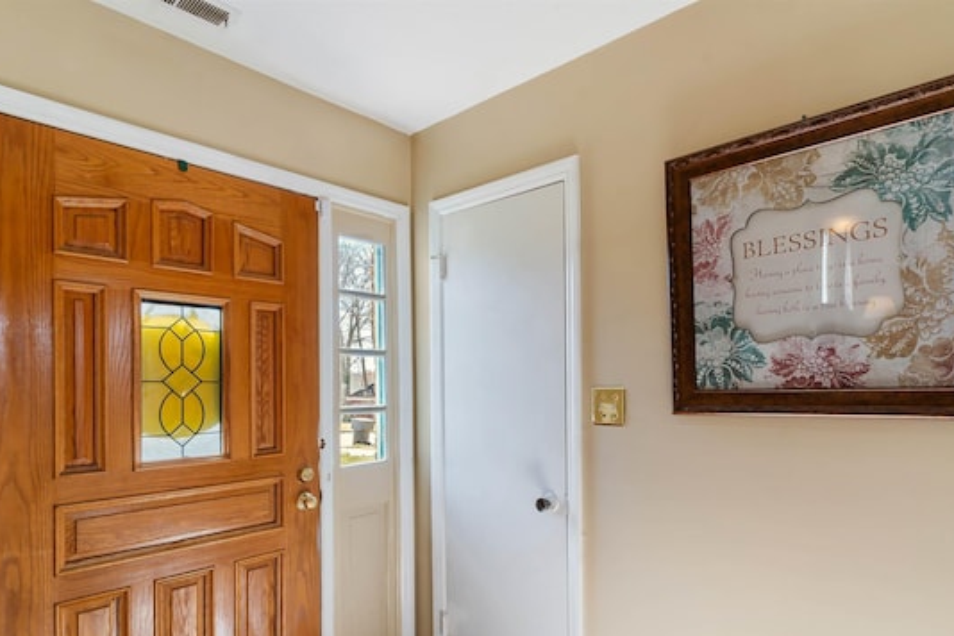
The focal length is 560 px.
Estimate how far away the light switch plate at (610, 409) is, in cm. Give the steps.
Edges: (608, 386), (608, 426)
Physical size ≈ 12.9 cm
Apparent size = 426 − 386 = 40 px
Distance from the camera = focal length × physical size ÷ apparent size = 560 × 12.9 ÷ 40 = 180.6 cm
